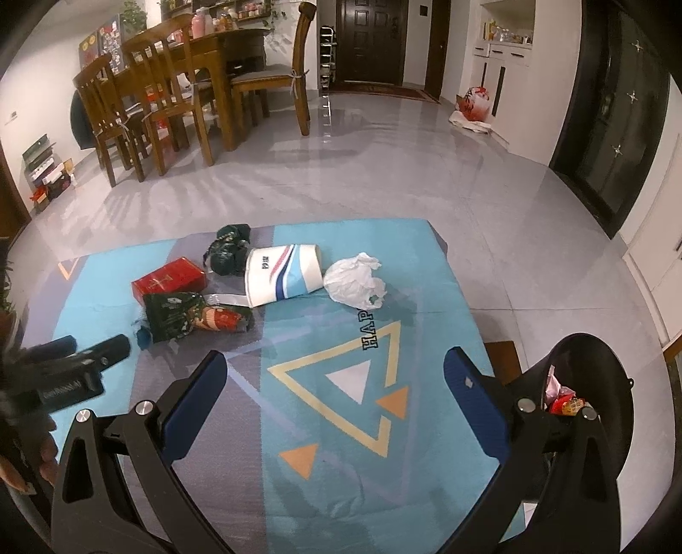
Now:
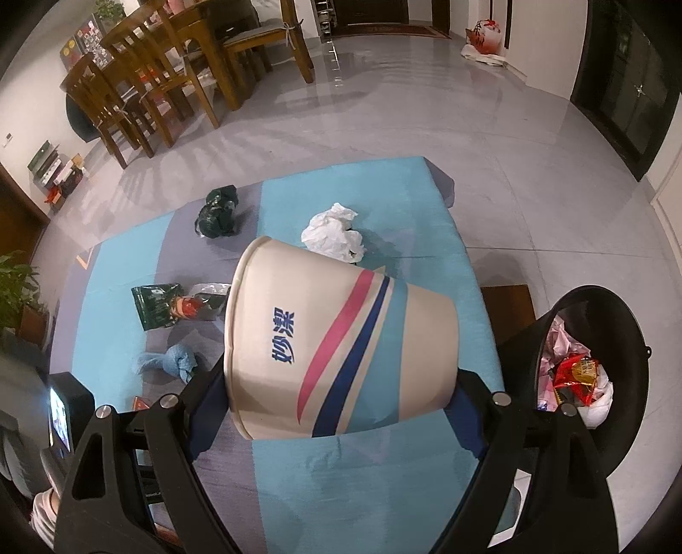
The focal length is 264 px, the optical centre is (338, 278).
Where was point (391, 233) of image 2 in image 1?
[403, 289]
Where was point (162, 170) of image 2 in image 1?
[151, 197]
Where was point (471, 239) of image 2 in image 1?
hidden
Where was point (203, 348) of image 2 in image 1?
hidden
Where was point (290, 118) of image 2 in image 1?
[282, 167]
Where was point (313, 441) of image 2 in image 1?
[334, 487]
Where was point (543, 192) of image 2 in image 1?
[520, 255]
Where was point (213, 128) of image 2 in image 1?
[206, 165]
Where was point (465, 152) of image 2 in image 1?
[448, 217]
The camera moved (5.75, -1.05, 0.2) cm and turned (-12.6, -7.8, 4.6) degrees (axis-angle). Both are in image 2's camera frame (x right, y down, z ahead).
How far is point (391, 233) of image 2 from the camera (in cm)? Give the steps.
In image 1: (403, 289)
Lens distortion: small
Corrected for the turn = (403, 289) rotated by (12.6, 7.8, -4.6) degrees = (443, 222)
Disparity in x = 443 - 391 = 52 px
Pixels from centre = 443 - 338 = 105 px
Depth = (focal length × move right - pixels from centre × move ahead) / disparity = (264 × 5.75 - 105 × 0.2) / 52 = (1518 - 21) / 52 = 1497 / 52 = 28.8 cm
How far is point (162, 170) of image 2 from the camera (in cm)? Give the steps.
In image 1: (151, 197)
Lens distortion: too large to triangulate
Depth ≈ 107.2 cm
